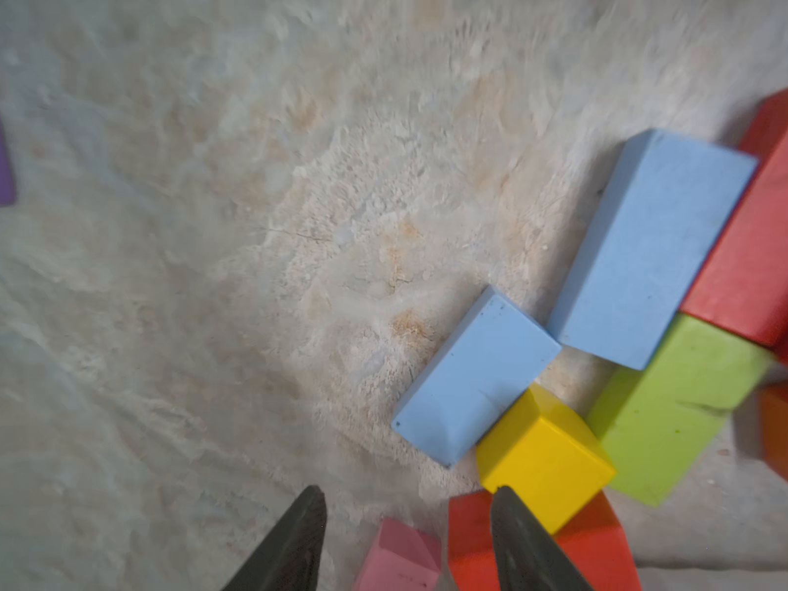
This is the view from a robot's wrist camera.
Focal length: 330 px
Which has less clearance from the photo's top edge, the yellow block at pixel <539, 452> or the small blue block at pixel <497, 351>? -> The small blue block.
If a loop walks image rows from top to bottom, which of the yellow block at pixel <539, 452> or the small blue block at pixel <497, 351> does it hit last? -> The yellow block.
